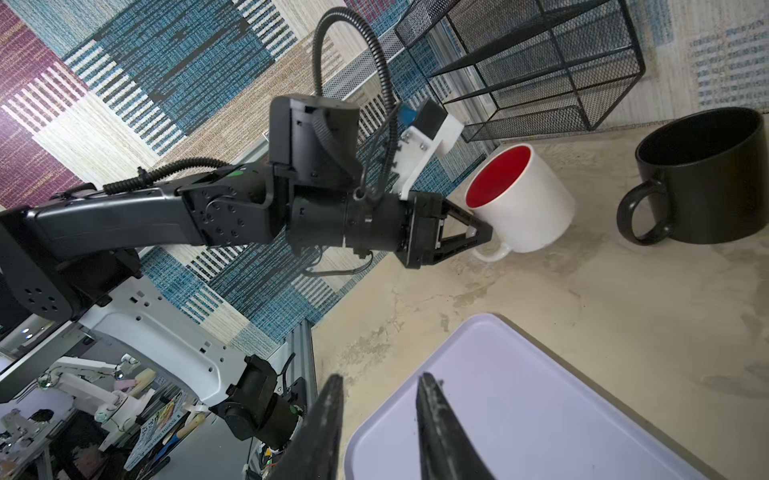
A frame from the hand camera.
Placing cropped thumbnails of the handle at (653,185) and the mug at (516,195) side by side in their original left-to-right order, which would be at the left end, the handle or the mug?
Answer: The mug
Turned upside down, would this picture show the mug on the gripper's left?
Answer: Yes
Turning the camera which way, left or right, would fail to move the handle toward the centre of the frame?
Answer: Left
